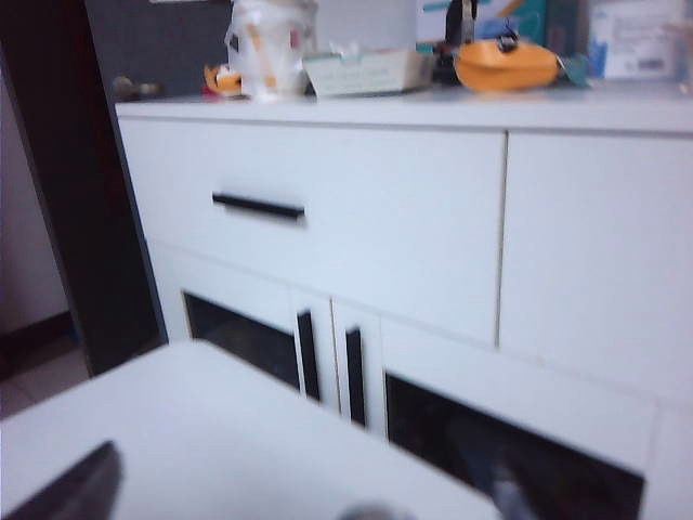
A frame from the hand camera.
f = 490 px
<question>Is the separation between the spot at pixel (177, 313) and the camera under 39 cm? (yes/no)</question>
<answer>no</answer>
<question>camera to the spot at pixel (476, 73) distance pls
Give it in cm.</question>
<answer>47.5</answer>
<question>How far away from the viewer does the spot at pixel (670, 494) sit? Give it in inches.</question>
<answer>15.2</answer>
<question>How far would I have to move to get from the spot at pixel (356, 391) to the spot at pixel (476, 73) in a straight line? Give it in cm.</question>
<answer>36.9</answer>
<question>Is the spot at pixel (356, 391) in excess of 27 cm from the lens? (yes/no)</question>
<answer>yes</answer>
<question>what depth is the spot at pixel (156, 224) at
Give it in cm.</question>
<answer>78.0</answer>
